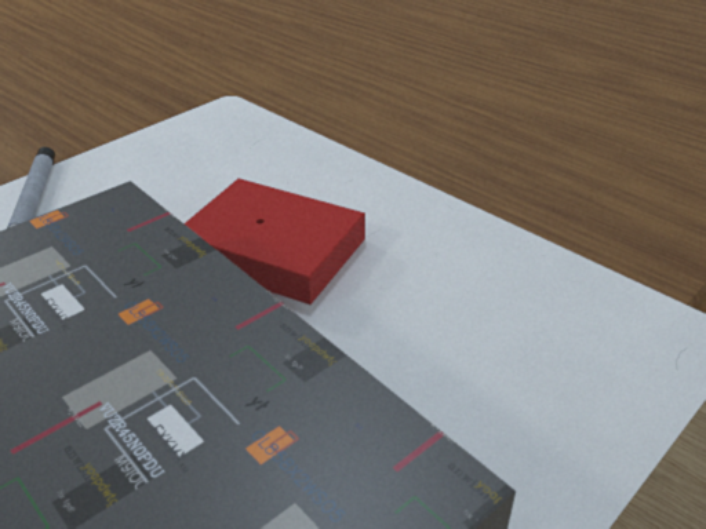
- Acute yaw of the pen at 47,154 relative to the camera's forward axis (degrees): 8°
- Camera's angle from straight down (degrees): 52°
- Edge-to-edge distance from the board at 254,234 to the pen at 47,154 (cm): 8 cm
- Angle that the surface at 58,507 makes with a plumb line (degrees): 90°
